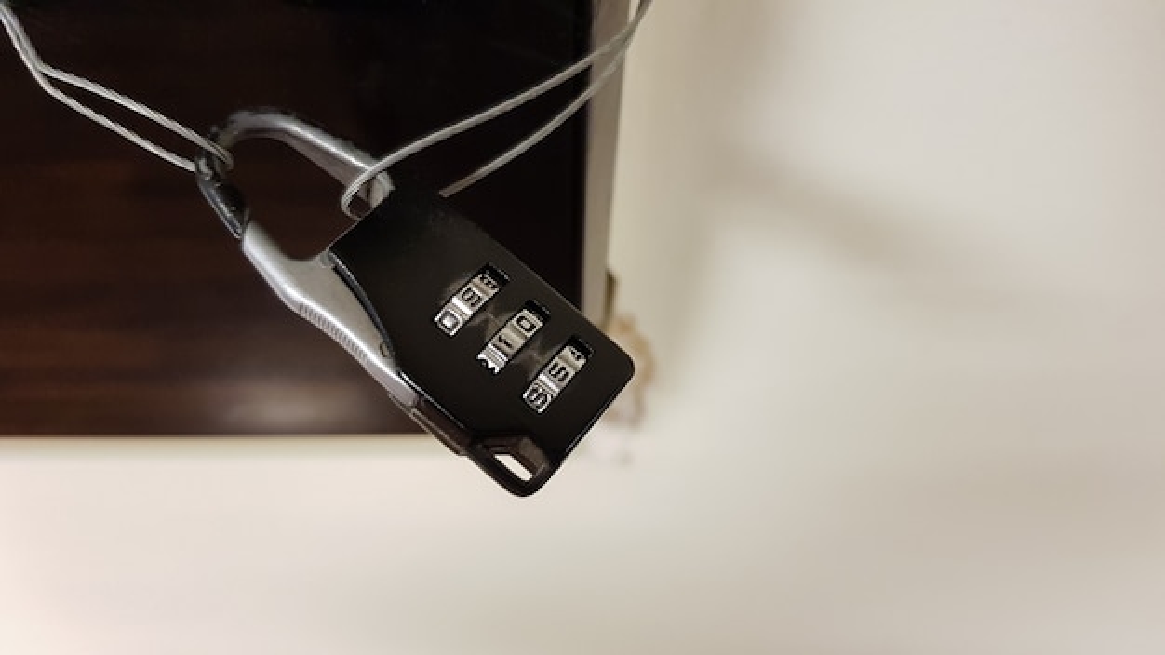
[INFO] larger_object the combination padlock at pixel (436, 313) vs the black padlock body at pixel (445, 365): combination padlock
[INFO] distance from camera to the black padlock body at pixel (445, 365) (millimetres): 242
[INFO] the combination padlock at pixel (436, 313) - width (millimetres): 28
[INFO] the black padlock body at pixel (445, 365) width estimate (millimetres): 25
